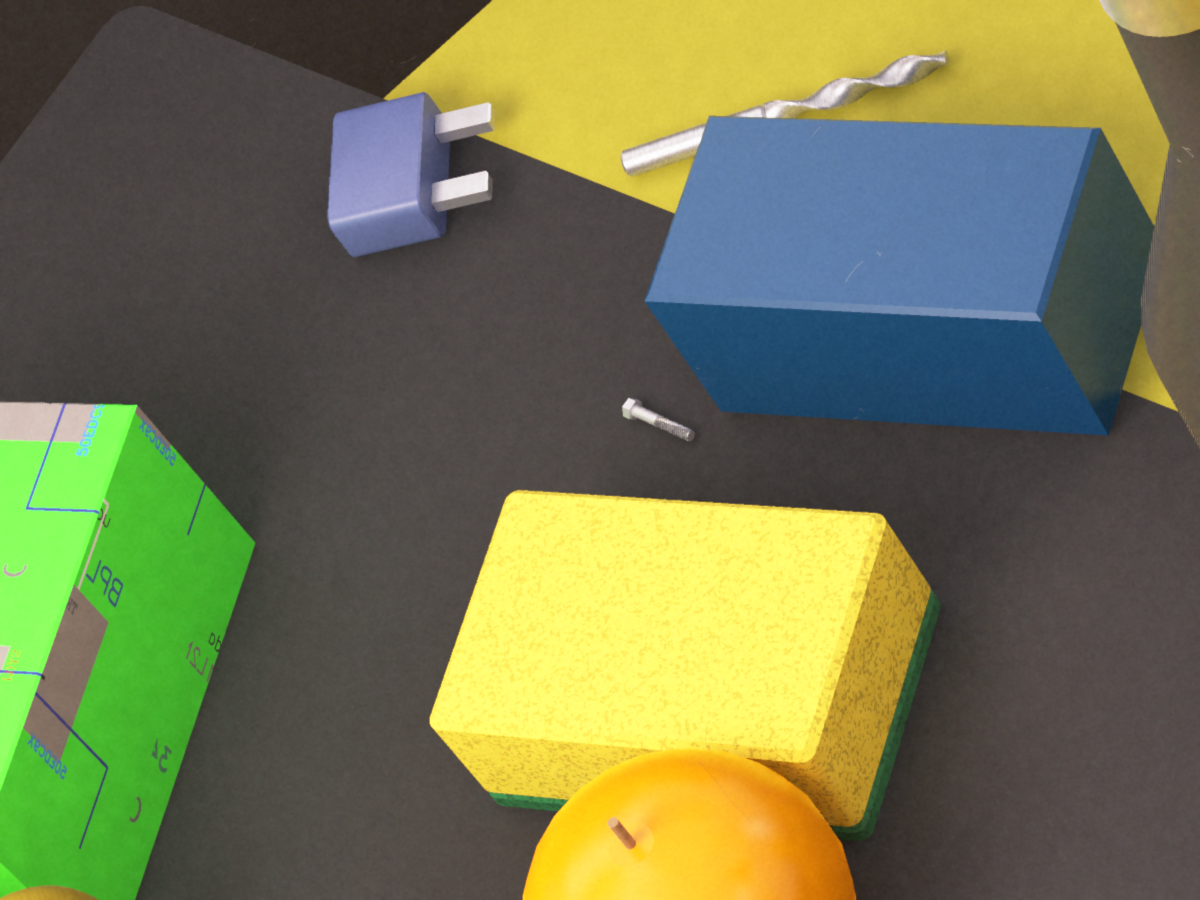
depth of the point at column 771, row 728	1.1 m
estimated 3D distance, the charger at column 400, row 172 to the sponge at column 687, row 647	0.2 m
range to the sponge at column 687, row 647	1.2 m
